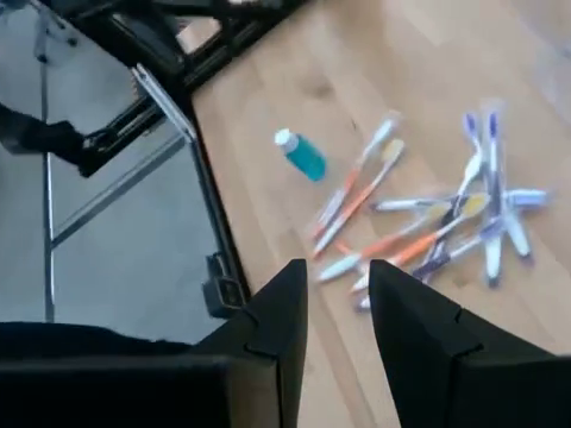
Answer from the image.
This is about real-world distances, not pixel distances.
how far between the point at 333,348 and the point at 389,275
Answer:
0.381 metres
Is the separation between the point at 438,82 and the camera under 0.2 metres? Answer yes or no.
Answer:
No
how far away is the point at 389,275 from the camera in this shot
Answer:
0.091 metres
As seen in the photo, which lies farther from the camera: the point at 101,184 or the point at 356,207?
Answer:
The point at 101,184
